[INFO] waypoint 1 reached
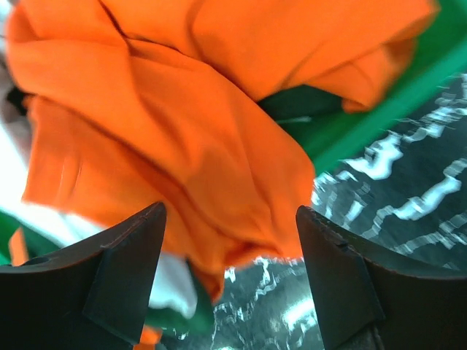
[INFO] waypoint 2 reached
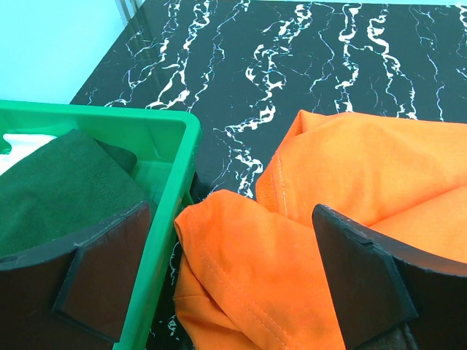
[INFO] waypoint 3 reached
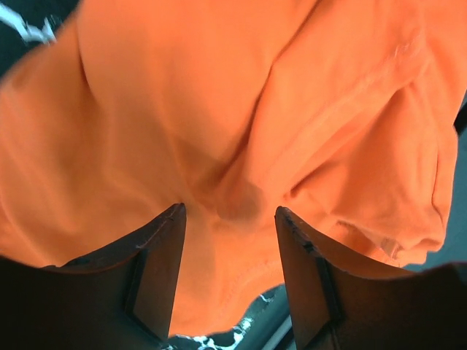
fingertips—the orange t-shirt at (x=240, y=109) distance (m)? Measured at the fingertips, my distance to the orange t-shirt at (x=240, y=109) is 0.056m.
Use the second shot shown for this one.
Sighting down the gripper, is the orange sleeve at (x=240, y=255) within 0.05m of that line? No
